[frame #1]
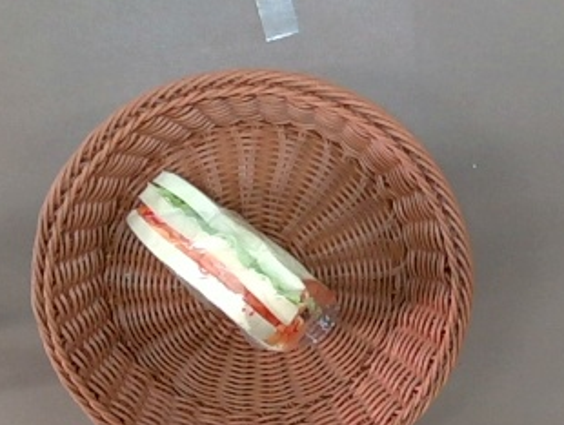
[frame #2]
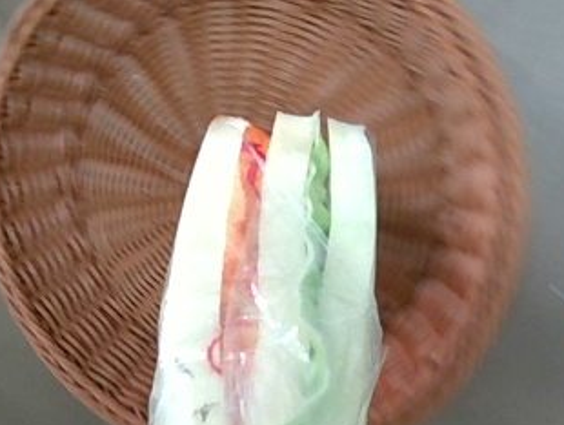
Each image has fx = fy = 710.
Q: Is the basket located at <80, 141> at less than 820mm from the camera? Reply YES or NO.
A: YES.
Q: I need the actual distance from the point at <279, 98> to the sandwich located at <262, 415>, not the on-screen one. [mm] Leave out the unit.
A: 266
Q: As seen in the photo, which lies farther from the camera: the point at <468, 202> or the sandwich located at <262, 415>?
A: point at <468, 202>
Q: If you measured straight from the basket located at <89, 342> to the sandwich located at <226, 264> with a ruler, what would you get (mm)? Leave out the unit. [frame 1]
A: 138
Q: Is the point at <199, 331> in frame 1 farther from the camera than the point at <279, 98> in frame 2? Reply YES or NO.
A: YES.
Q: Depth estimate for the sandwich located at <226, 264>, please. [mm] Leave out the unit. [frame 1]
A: 416
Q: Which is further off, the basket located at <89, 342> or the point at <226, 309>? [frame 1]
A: basket located at <89, 342>
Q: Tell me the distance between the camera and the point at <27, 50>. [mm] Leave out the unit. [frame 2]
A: 368
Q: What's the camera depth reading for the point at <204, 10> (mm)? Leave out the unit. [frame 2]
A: 379
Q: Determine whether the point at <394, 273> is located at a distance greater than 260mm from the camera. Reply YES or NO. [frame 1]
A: YES.
